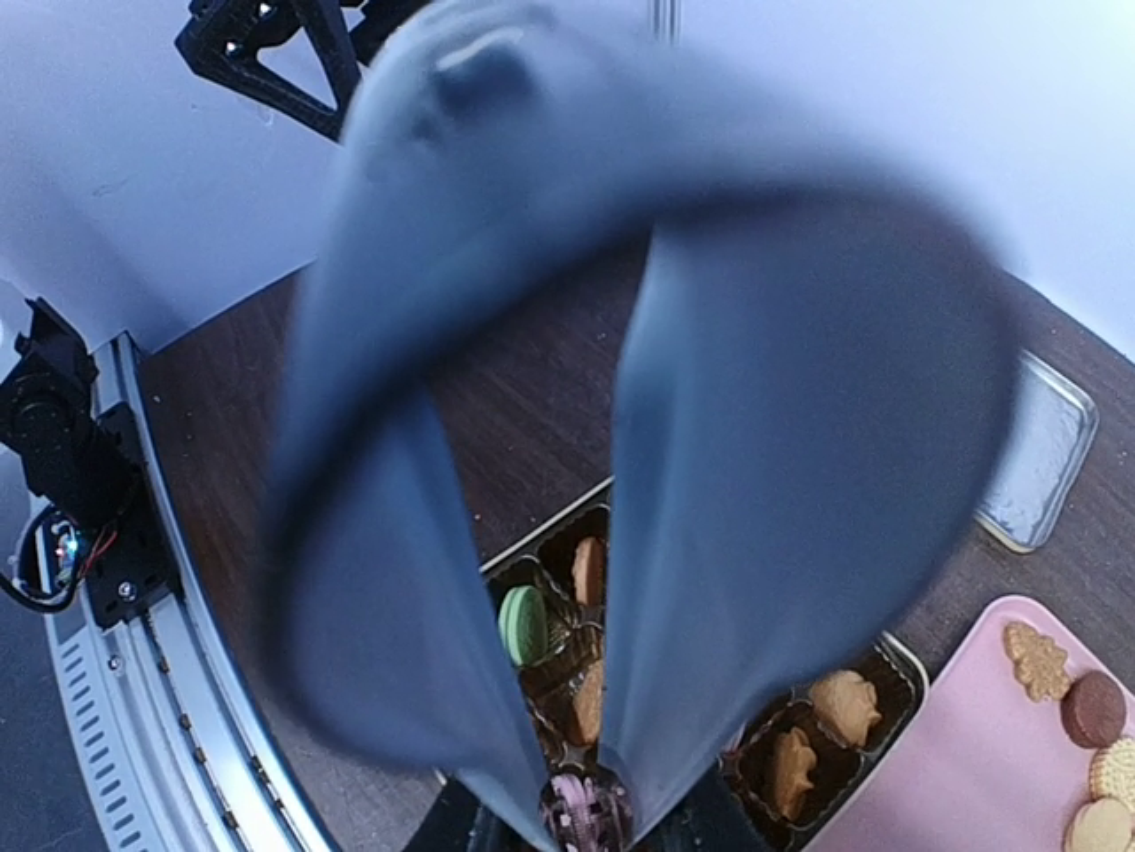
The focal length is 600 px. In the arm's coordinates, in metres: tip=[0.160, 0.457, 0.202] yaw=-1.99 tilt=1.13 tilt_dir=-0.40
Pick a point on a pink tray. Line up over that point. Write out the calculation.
Pink tray: pixel (986, 773)
Spot straight below the gripper: (609, 815)
Offset right in the image ≈ 0.195 m
Offset up in the image ≈ -0.010 m (as if seen from straight overhead; perspective puts the point's pixel above the landing spot)
Image right, in the arm's axes = (cos(yaw), sin(yaw)) = (cos(-1.99), sin(-1.99)) = (-0.407, -0.913)
Image up, in the arm's axes = (-sin(yaw), cos(yaw)) = (0.913, -0.407)
Move = offset right * image right + offset up * image up = 0.195 * (-0.407, -0.913) + (-0.010) * (0.913, -0.407) = (-0.088, -0.174) m
Goal = tip + move = (0.160, 0.457) + (-0.088, -0.174) = (0.072, 0.283) m
Length of the move = sqrt((-0.088)^2 + (-0.174)^2) = 0.195 m
Already lined up (within 0.02 m)? 0.195 >= 0.02, so no
